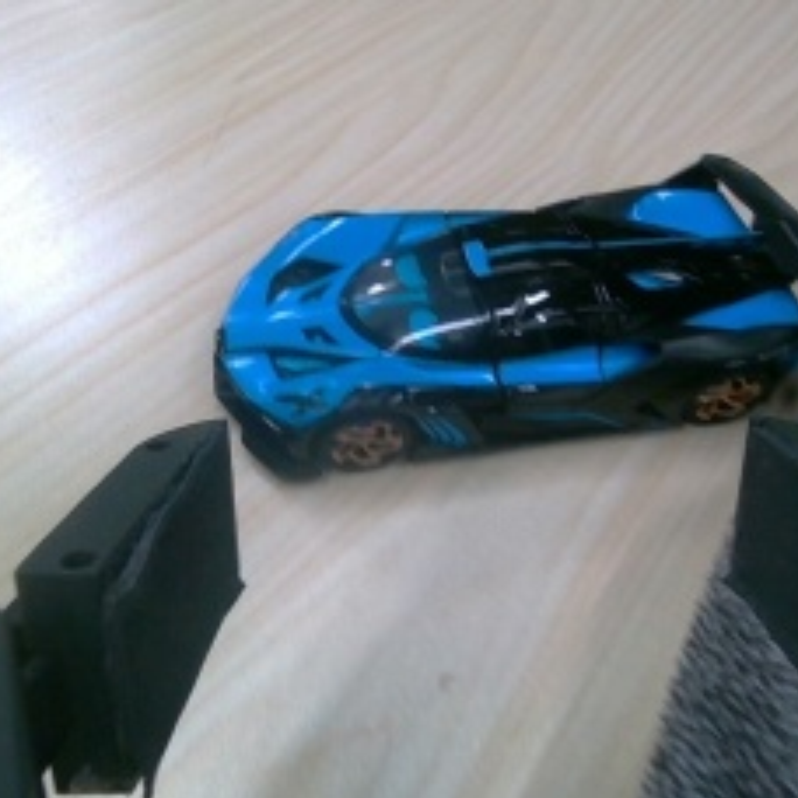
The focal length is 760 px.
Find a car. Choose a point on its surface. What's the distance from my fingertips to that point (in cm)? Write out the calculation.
Where the fingertips would meet: pixel (477, 471), depth ≈ 11.4 cm
Car: pixel (512, 323), depth ≈ 17.7 cm
Ahead = object depth − fingertip depth = 17.7 − 11.4 = 6.3 cm
Right of the fingertips ≈ 1.3 cm
Down from the fingertips ≈ -3.0 cm
Straight-line distance = √(ahead² + right² + down²) = √(6.3² + 1.3² + (-3.0)²) = 7.1 cm
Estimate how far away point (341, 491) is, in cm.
17.9
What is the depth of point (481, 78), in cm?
29.1
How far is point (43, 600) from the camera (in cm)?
6.6
